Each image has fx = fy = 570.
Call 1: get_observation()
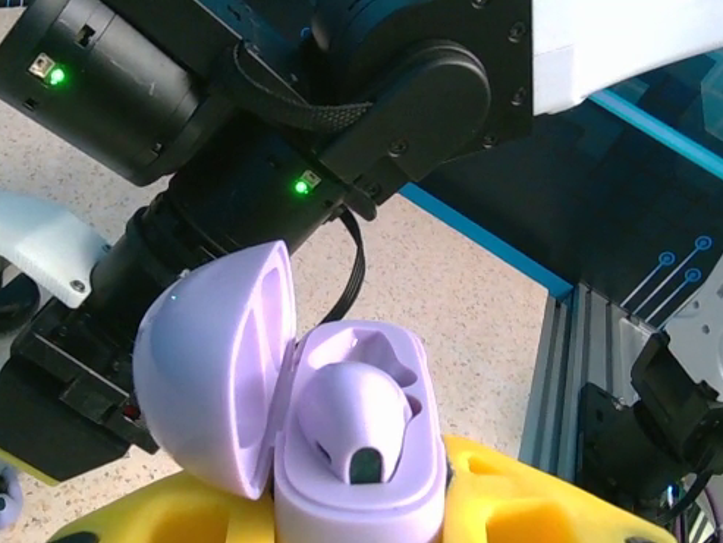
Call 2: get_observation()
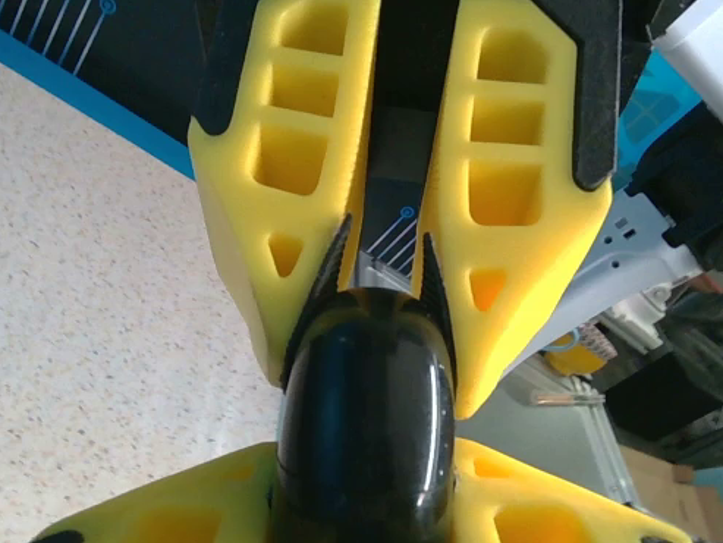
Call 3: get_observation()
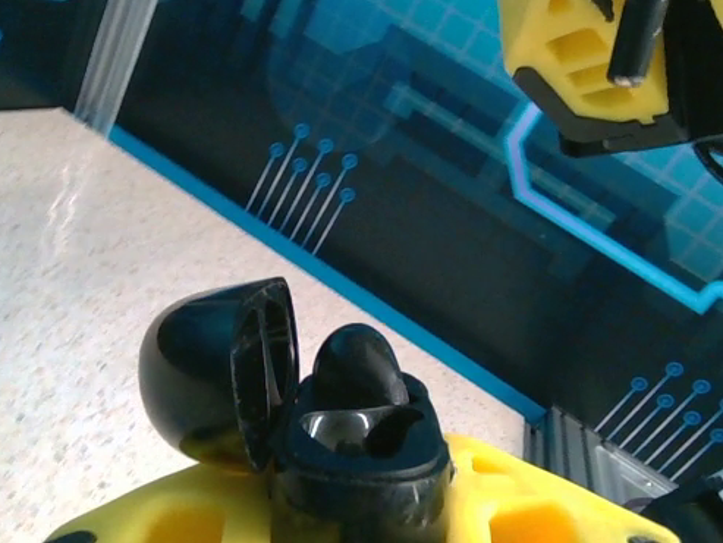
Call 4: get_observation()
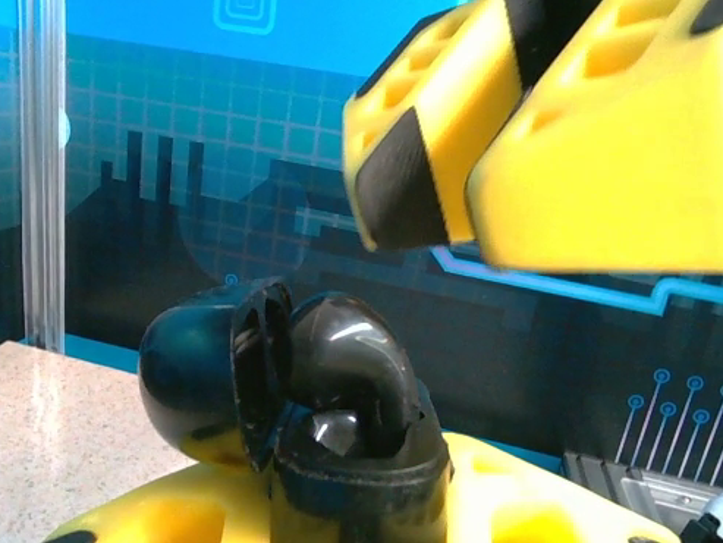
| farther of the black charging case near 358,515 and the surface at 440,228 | The surface at 440,228 |
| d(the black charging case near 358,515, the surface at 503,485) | 0.024 meters |
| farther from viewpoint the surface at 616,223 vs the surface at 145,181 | The surface at 145,181 |
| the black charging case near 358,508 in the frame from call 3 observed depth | 0.057 meters |
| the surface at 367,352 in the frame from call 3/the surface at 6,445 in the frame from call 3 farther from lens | The surface at 6,445 in the frame from call 3 |
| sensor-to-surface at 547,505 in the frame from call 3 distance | 0.068 meters |
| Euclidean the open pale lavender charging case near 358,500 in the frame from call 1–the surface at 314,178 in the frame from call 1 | 0.153 meters |
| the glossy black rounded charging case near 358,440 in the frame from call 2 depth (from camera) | 0.057 meters |
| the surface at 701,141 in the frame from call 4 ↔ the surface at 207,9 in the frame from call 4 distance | 0.694 meters |
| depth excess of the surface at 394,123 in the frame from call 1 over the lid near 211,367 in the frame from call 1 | 0.114 meters |
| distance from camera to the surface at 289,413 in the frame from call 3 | 0.069 meters |
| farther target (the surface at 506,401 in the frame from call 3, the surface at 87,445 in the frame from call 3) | The surface at 506,401 in the frame from call 3 |
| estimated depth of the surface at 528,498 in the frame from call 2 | 0.070 meters |
